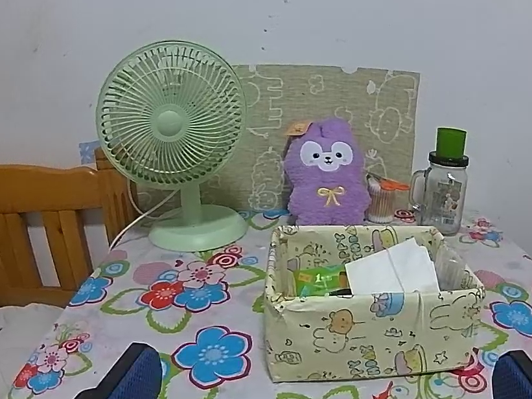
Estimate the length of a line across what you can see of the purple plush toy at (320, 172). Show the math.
True size ~ 13.1 cm
Edges: (288, 176), (363, 168)
Size in pixels = sqrt((363 - 288)**2 + (176 - 168)**2) = 75 px
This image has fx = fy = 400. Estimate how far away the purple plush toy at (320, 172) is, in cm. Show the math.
Depth = focal length * true size / size in pixels = 400 * 13.1 / 75 = 69.9 cm
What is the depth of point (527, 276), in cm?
55.9
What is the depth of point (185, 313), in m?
0.458
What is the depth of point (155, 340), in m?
0.403
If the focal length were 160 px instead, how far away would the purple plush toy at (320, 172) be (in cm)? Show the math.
Depth = focal length * true size / size in pixels = 160 * 13.1 / 75 = 27.9 cm
